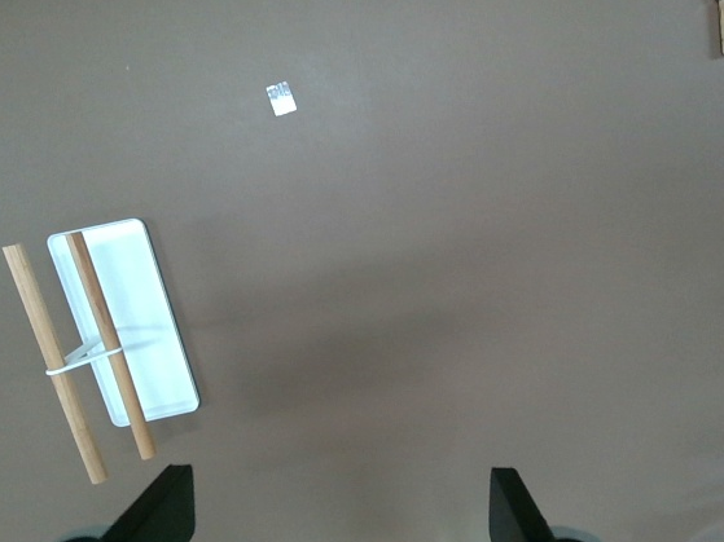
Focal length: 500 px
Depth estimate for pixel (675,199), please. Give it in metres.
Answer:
0.602 metres.
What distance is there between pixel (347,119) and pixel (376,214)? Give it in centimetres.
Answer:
10.9 centimetres.
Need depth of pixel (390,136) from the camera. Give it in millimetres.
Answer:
567 millimetres.
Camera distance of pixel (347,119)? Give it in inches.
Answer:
22.1 inches.
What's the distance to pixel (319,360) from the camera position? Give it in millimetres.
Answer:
610 millimetres.
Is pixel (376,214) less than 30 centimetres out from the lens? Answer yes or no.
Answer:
No.
